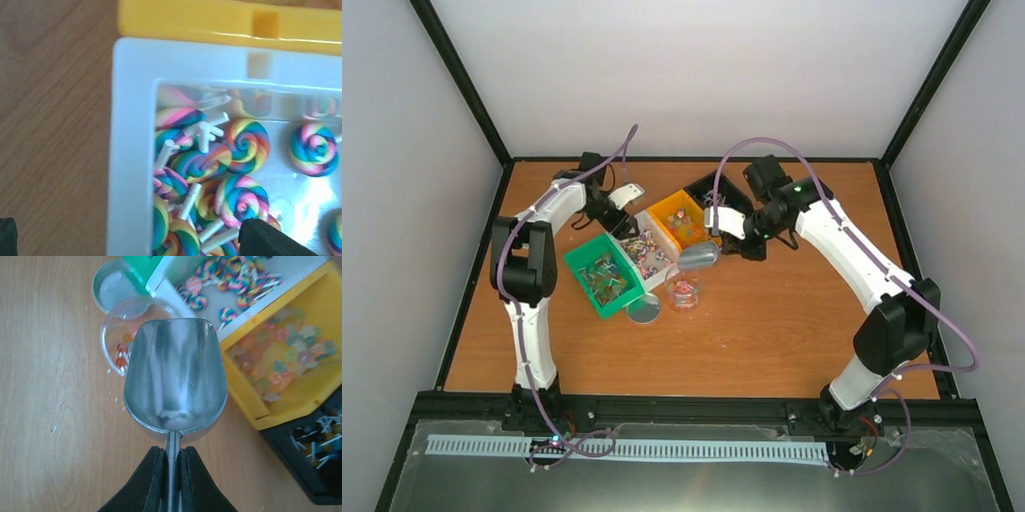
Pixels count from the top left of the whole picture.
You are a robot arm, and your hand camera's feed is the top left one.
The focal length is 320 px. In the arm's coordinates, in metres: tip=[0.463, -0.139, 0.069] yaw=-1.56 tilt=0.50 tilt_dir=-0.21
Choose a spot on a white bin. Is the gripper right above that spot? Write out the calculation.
White bin: at (132, 173)
Going straight down, the gripper lands at: (129, 239)
Offset right in the image ≈ -0.002 m
Offset up in the image ≈ 0.022 m
Image right, in the arm's axes = (cos(yaw), sin(yaw)) = (cos(-1.56), sin(-1.56)) = (0.011, -1.000)
Image up, in the arm's axes = (-sin(yaw), cos(yaw)) = (1.000, 0.011)
Move = offset right * image right + offset up * image up = -0.002 * (0.011, -1.000) + 0.022 * (1.000, 0.011) = (0.022, 0.002) m
Target = tip + move = (0.463, -0.139) + (0.022, 0.002) = (0.485, -0.137) m
Distance to move = sqrt(0.022^2 + 0.002^2) = 0.022 m
Lined up (within 0.02 m)? 0.022 >= 0.02, so no
